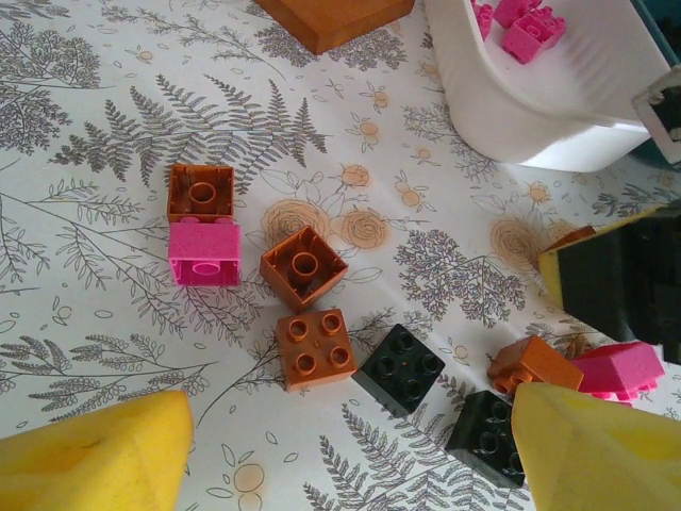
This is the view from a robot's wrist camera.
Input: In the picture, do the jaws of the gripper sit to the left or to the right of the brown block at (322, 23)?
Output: right
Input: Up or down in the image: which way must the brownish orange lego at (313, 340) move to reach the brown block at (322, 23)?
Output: up
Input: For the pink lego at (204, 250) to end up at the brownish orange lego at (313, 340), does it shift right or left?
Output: right
